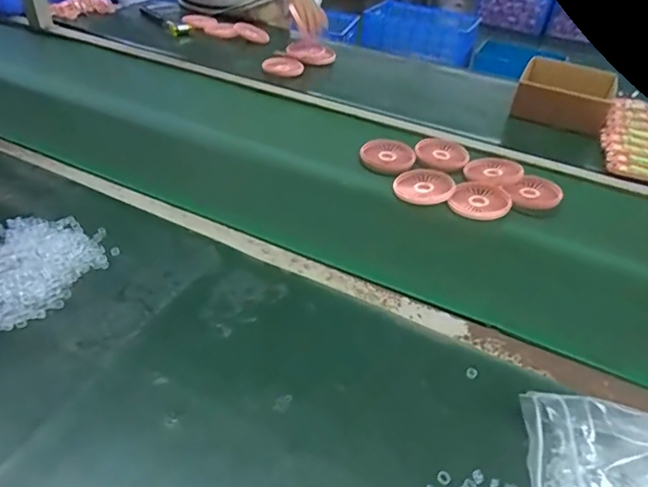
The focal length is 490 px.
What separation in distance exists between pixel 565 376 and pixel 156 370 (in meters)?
0.392

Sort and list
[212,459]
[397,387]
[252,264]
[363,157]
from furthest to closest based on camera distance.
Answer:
[363,157]
[252,264]
[397,387]
[212,459]

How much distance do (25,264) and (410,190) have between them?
19.83 inches

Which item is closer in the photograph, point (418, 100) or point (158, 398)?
point (158, 398)

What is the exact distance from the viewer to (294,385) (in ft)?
1.451

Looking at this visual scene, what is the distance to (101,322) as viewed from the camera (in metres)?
0.482

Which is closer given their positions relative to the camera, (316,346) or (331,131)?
(316,346)

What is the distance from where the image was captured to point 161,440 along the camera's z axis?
1.279 feet

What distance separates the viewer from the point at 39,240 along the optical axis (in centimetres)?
55.4

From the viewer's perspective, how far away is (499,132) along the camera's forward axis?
1.029 meters

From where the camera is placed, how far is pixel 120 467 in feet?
1.221

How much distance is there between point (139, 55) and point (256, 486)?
3.579 feet

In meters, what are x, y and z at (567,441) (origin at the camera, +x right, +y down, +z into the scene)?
(0.188, 0.152, 0.374)

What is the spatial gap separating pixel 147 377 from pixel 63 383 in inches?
2.80

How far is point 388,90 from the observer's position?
1.063 meters

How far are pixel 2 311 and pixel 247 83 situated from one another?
29.30 inches

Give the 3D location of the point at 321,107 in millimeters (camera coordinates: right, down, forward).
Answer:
(-6, -296, 1057)

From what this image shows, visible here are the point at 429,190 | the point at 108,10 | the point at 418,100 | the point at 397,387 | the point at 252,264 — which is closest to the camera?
the point at 397,387

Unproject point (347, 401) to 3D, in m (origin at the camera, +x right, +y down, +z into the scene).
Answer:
(0.022, 0.142, 0.437)

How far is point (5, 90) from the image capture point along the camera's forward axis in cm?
102.4

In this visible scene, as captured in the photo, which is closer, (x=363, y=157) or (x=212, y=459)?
(x=212, y=459)

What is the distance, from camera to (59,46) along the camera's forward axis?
122.9 centimetres

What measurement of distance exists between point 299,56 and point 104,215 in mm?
697
